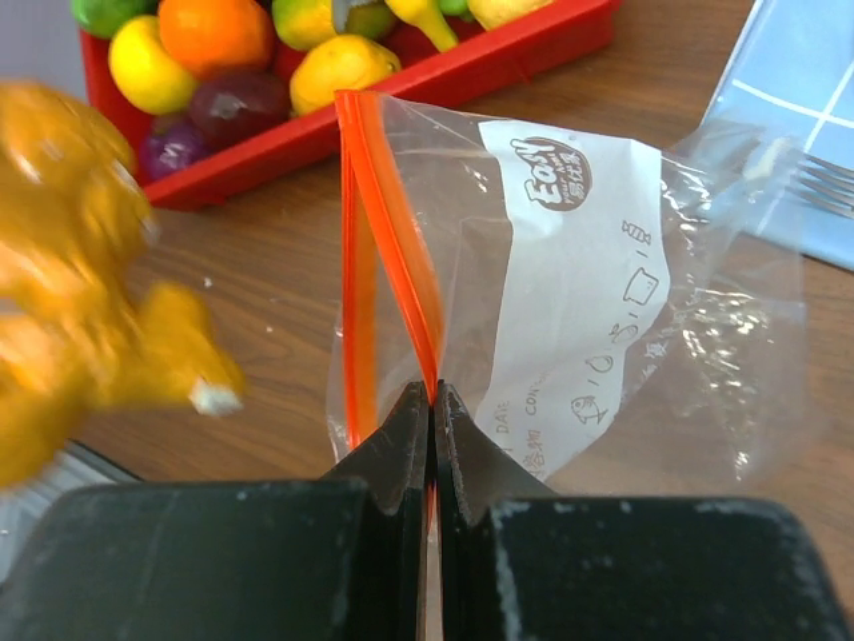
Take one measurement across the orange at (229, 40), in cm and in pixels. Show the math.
Actual size ≈ 8.7 cm
Opposite edges: (162, 40), (274, 40)
Apparent size = 274 - 162 = 112 px
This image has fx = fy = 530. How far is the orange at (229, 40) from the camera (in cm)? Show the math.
Distance = focal length * actual size / apparent size = 530 * 8.7 / 112 = 41.2 cm
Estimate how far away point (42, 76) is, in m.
0.538
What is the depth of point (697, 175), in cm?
22.1
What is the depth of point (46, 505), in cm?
59.8
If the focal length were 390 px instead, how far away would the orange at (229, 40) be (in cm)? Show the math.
Distance = focal length * actual size / apparent size = 390 * 8.7 / 112 = 30.3 cm
